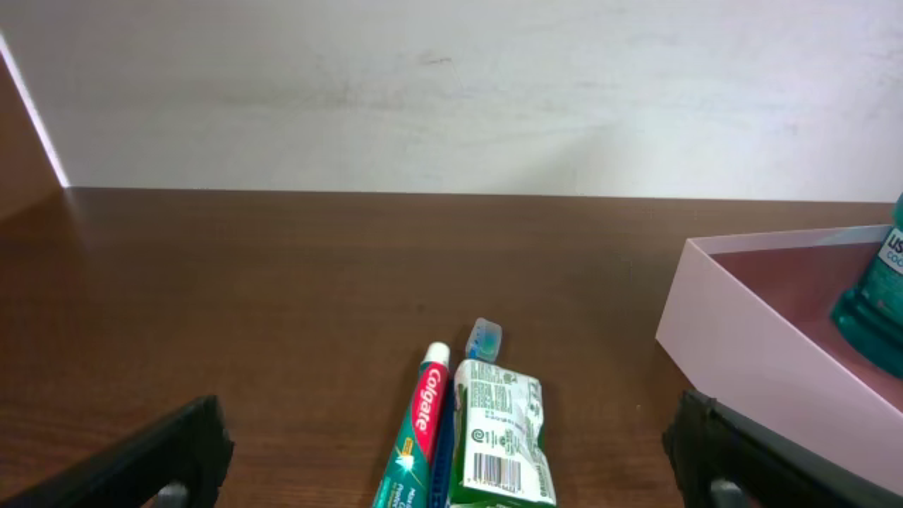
Q: Which way must you shift to be aligned with the blue Listerine bottle at (867, 315): left or right? Format: JSON
A: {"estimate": "right"}
Q: How much do the fingers need to go left or right to get in line with the box at (754, 343), in inches? Format: JSON Use signs: + is right.
A: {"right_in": 6.8}
Q: What's the distance to the box at (754, 343) from the camera position, in inches? Format: JSON
A: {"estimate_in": 10.2}
